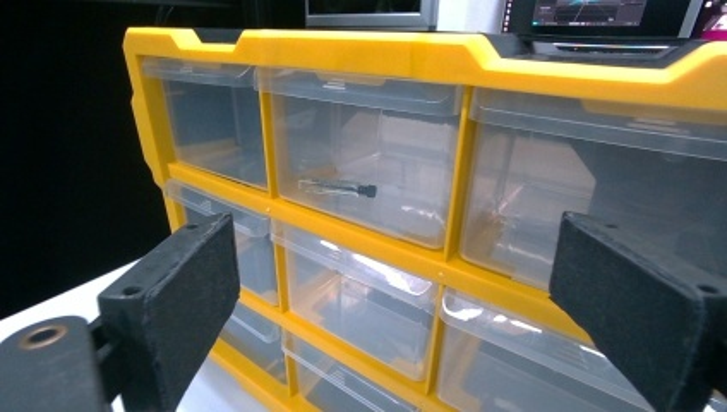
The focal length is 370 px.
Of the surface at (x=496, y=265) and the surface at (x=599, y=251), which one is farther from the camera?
The surface at (x=496, y=265).
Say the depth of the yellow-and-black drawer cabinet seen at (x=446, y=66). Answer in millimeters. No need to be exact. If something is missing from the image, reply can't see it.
About 141mm.
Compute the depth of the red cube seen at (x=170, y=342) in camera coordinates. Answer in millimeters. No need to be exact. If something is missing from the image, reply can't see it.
can't see it
